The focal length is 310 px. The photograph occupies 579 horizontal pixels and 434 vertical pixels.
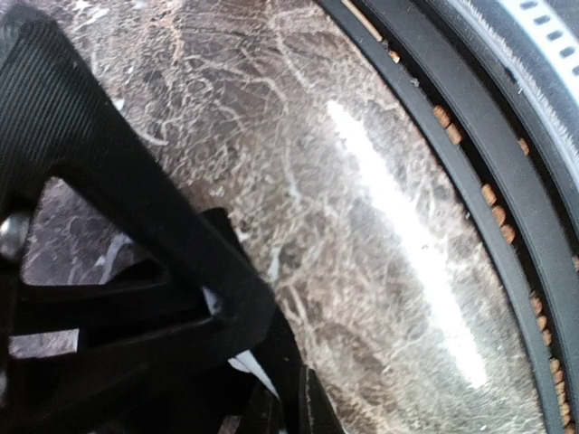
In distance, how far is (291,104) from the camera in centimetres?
11.2

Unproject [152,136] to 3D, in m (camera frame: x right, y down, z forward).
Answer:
(-0.053, -0.034, 0.117)

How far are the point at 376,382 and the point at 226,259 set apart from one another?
0.247 ft

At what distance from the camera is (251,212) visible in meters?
0.11

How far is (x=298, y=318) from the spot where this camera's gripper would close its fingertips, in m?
0.02

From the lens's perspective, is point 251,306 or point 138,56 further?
point 138,56

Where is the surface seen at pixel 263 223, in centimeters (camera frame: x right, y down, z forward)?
(-0.6, 0.2, 10.8)

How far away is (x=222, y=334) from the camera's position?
0.06 m

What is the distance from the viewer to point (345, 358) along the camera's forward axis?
98mm

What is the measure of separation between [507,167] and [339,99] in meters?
0.07

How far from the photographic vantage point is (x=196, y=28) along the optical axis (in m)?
0.12

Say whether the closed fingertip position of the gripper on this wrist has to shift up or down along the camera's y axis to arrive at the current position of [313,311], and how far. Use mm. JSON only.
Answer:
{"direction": "up", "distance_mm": 23}

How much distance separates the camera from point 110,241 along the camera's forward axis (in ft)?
0.38

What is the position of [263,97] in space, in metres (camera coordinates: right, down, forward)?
(-0.007, -0.047, 0.113)

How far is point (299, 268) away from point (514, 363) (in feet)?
0.31

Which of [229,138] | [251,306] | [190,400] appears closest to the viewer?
[251,306]

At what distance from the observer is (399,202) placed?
10.2cm

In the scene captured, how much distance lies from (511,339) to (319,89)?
123mm

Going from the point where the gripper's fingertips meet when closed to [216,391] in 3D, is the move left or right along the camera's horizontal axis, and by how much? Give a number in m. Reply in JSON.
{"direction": "left", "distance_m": 0.024}

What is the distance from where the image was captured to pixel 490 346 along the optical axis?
0.300 ft

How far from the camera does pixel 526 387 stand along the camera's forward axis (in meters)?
0.09

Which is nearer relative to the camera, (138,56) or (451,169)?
(451,169)

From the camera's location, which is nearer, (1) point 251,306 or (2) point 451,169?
(1) point 251,306

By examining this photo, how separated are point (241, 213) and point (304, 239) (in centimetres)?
2.4

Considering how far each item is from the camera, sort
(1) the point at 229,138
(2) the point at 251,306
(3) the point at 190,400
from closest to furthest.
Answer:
(2) the point at 251,306 < (3) the point at 190,400 < (1) the point at 229,138

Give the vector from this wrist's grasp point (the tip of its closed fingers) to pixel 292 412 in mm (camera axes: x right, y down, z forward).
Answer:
(1, 0, -17)

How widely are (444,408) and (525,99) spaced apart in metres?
0.13
